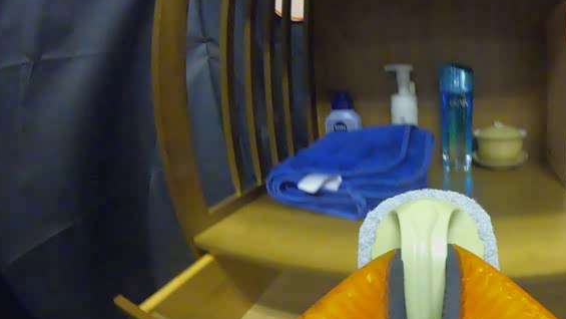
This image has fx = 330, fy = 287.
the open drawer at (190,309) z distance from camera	30.1cm
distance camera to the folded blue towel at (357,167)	36.6cm
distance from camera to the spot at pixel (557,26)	29.6cm
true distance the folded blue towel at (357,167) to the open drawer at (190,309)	26.5cm
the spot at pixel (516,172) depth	39.4cm
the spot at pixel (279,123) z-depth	51.3cm
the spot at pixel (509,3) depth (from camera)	39.0cm
